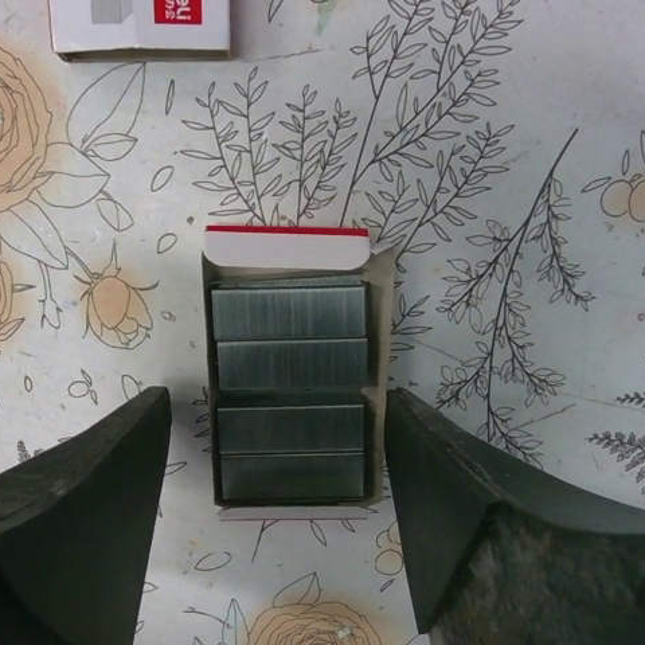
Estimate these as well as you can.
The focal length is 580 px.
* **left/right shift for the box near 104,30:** left by 0.036 metres
